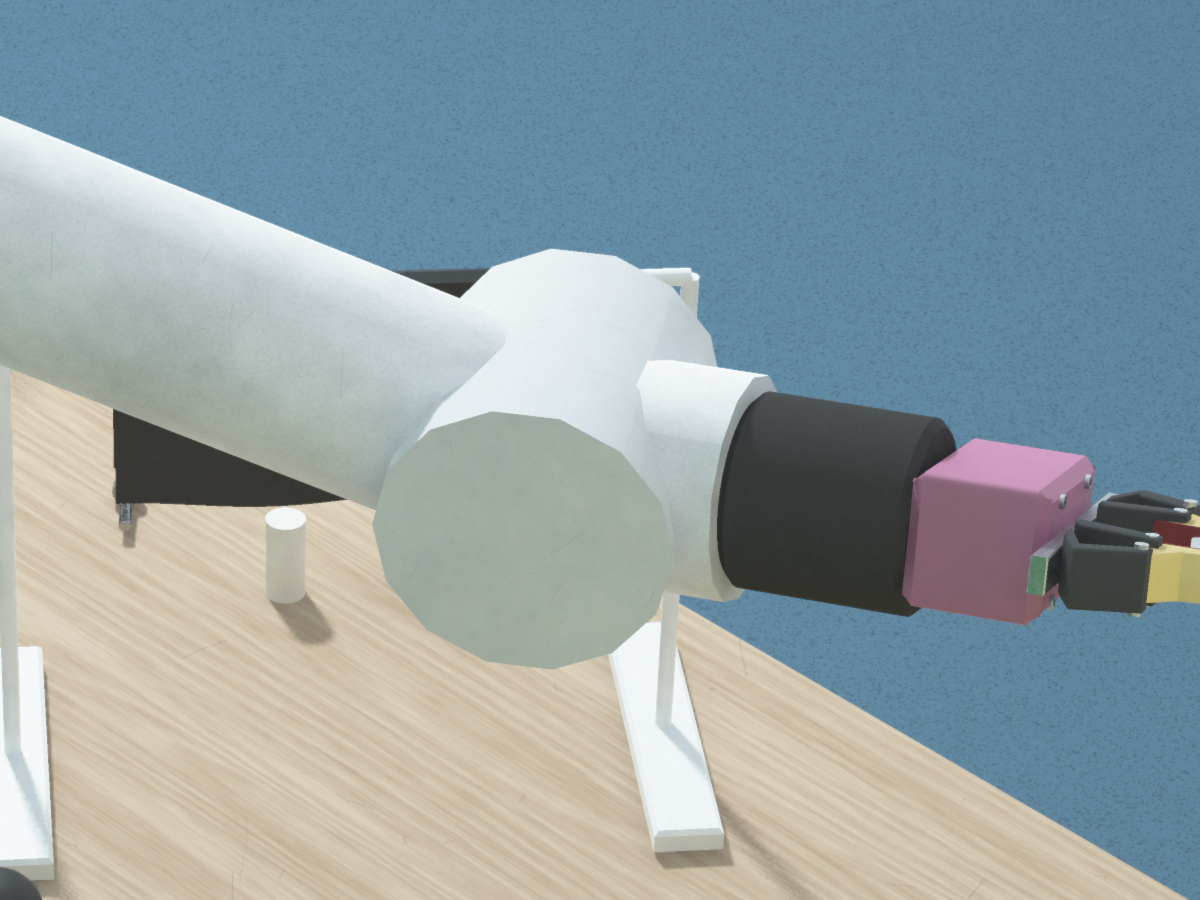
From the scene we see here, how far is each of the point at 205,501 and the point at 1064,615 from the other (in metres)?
1.415

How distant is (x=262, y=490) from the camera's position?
196.6cm

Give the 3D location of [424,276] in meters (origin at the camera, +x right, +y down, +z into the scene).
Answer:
(-0.072, -0.071, 1.932)

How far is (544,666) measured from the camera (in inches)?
62.11

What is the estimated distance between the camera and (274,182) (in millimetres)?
3770

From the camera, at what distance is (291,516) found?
214.7cm

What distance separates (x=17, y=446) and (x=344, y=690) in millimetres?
256

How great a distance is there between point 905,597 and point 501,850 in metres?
0.511

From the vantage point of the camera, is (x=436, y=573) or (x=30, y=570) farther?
(x=30, y=570)

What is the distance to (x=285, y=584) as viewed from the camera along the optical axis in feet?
7.067

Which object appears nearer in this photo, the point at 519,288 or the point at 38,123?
the point at 519,288

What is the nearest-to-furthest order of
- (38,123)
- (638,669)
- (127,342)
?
(127,342) → (638,669) → (38,123)

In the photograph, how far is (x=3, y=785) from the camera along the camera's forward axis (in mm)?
2012

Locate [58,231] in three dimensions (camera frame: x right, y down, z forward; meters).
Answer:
(-0.177, -0.071, 1.533)

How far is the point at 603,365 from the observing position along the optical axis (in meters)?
1.562

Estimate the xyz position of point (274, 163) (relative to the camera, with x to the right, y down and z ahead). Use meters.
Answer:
(-0.263, -0.231, 3.796)

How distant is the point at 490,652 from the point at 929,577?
0.155 metres

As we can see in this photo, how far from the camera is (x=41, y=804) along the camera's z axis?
200.2 centimetres

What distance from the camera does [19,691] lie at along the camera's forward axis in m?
2.017

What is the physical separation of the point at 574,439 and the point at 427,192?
2.251 metres

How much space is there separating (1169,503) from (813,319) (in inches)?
81.11

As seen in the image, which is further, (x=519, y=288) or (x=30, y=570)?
(x=30, y=570)

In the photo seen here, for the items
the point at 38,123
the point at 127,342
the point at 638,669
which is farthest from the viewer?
the point at 38,123
